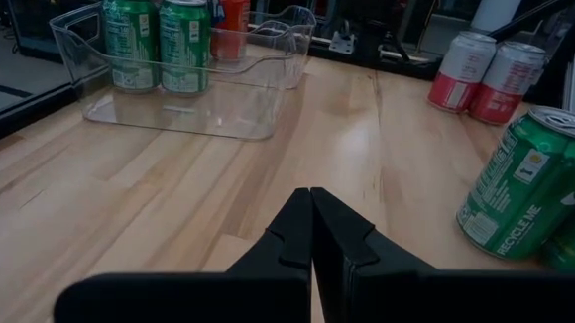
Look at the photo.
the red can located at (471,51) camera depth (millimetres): 493
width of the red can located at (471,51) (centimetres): 6.4
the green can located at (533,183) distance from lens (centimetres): 23.5
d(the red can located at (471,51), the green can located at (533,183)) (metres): 0.332
